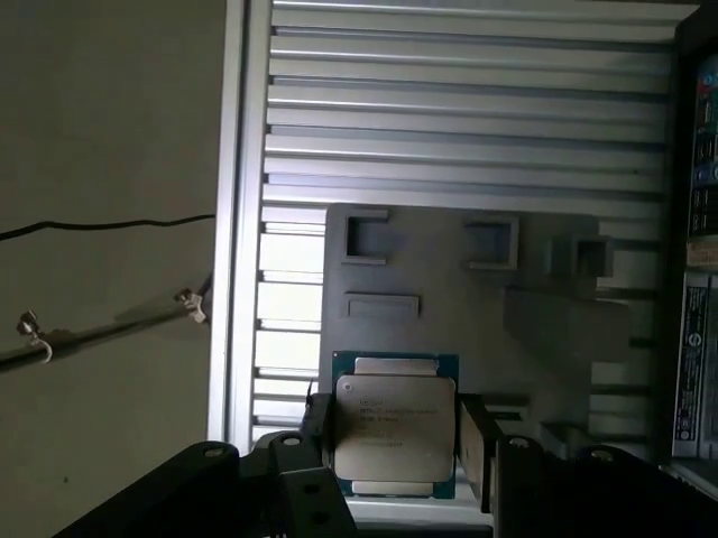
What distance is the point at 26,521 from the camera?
1.233 m

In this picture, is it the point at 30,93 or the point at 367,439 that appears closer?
the point at 367,439

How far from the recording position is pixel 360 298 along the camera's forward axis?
0.344 metres

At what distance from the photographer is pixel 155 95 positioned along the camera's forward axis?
46.34 inches

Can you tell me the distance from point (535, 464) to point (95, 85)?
1.421 meters

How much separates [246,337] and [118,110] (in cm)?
110.1

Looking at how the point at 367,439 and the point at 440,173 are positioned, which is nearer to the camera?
the point at 367,439

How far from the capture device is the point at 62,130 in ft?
3.863

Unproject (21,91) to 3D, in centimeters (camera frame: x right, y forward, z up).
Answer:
(-90.7, 117.7, 49.2)

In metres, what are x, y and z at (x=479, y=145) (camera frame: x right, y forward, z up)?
(0.096, 0.357, 0.104)

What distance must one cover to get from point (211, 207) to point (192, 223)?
0.067m

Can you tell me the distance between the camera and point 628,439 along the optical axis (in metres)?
0.360

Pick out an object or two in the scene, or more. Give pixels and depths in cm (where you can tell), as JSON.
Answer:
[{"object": "thin cable", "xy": [100, 224]}, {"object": "grey tray", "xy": [449, 304], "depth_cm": 35.3}, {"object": "cpu", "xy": [396, 427], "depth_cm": 15.6}, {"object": "ribbed desk", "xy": [449, 112], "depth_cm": 35.6}]

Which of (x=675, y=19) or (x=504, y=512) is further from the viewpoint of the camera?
(x=675, y=19)

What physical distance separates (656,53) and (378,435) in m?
0.382

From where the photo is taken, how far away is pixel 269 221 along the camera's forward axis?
1.187 feet

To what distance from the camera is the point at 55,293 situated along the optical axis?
1.188 m

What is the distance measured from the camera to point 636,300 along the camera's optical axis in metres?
0.357
